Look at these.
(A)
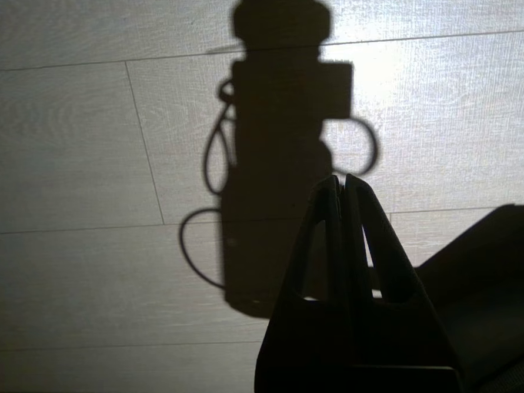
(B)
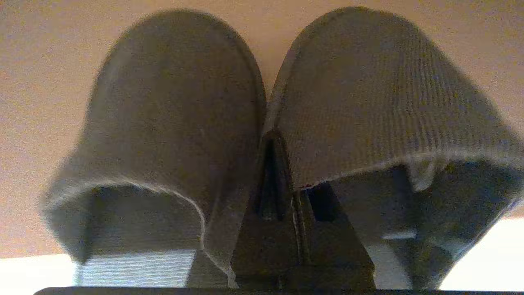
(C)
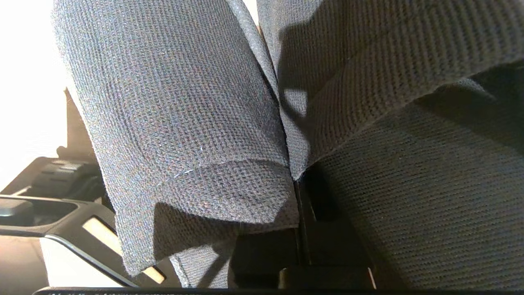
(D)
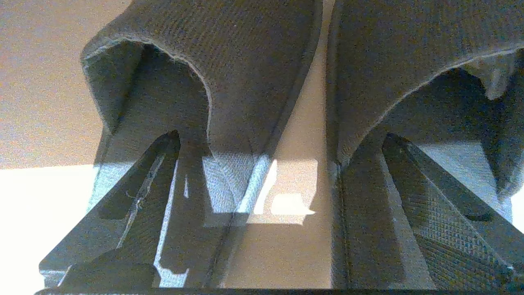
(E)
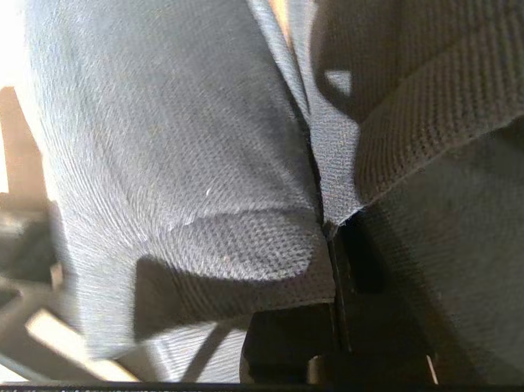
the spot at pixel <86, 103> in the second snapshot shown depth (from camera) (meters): 0.166
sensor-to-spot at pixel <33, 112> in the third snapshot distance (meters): 0.480
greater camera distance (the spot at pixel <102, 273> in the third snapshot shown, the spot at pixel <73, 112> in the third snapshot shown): spot at pixel <73, 112> in the third snapshot shown
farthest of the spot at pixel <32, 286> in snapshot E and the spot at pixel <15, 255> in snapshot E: spot at pixel <15, 255> in snapshot E
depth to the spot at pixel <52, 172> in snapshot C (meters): 0.408
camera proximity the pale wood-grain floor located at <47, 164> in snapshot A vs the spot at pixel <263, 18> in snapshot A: spot at pixel <263, 18> in snapshot A
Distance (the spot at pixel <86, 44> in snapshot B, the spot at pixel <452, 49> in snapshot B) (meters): 0.255
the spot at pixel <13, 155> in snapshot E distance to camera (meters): 0.471
